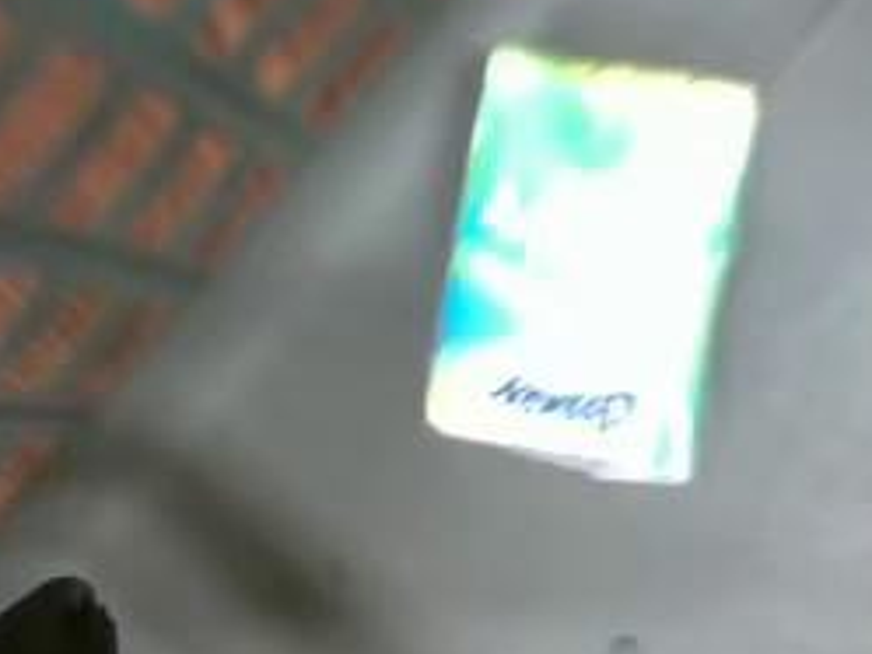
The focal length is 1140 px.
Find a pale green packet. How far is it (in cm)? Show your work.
Position in the image: (607, 138)
Edges: (555, 454), (625, 66)
Apparent span = sqrt((625 - 555)^2 + (454 - 66)^2) = 394 px
True span: about 7.6 cm
Depth = focal length * true span / apparent span = 1140 * 7.6 / 394 = 22.0 cm
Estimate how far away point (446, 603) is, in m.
0.238
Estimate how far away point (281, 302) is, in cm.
24.2
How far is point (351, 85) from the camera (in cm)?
22.3
